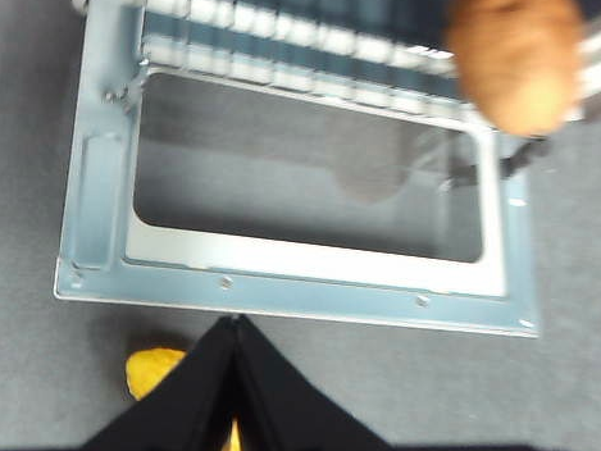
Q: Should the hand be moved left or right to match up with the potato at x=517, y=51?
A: right
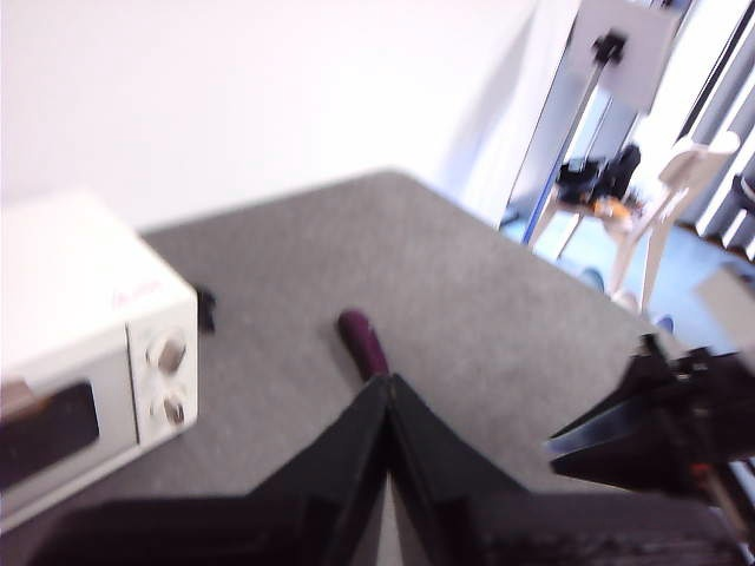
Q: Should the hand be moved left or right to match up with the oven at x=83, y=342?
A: left
